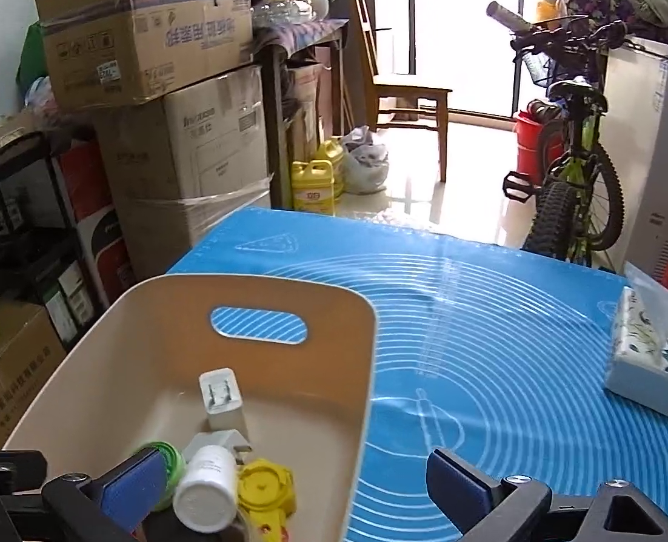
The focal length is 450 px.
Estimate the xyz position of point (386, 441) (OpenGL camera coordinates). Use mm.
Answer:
(45, -139, -353)

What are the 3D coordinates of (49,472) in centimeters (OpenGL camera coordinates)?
(-19.0, -12.7, -23.7)

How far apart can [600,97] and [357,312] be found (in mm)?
746

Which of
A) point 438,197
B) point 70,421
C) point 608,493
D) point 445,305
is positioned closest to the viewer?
point 608,493

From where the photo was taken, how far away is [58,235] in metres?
1.03

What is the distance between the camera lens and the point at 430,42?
281.2cm

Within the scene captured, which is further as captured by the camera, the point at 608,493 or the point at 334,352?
the point at 334,352

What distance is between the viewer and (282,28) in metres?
1.15

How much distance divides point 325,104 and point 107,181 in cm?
106.1

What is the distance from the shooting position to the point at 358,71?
191.0 cm

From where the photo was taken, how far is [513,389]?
39.8 cm

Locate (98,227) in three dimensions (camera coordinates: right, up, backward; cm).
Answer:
(-62.0, 13.8, -109.7)

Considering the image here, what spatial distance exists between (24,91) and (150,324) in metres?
1.25

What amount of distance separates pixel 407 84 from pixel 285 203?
0.85m

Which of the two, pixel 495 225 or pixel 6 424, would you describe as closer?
pixel 6 424

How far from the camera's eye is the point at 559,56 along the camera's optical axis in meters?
1.15

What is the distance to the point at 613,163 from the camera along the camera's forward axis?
1496 millimetres

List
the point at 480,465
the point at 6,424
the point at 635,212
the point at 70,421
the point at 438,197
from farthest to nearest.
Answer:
1. the point at 438,197
2. the point at 635,212
3. the point at 6,424
4. the point at 480,465
5. the point at 70,421

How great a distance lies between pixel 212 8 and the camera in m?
0.92

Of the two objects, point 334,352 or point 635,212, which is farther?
point 635,212

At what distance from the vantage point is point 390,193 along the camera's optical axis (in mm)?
1908

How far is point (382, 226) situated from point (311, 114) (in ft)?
3.86

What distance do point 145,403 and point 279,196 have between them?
1145mm
